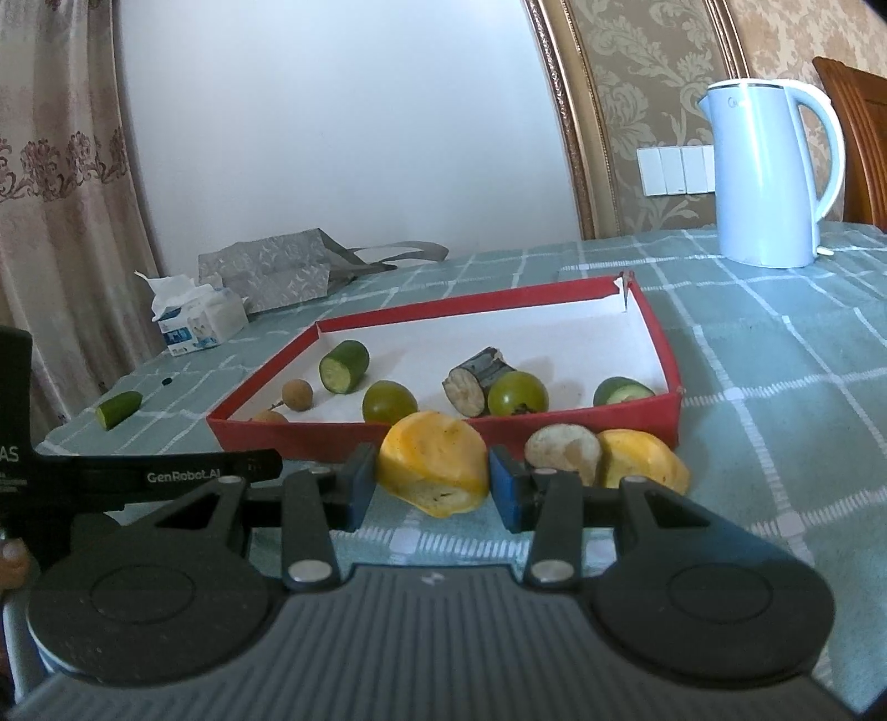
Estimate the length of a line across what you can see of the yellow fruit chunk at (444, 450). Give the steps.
Real size ≈ 3.2 cm
Opposite edges: (414, 505), (461, 420)
Size in pixels = sqrt((461 - 414)^2 + (505 - 420)^2) = 97 px
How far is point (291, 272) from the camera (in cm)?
66.4
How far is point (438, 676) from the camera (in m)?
0.037
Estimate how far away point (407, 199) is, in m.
0.858
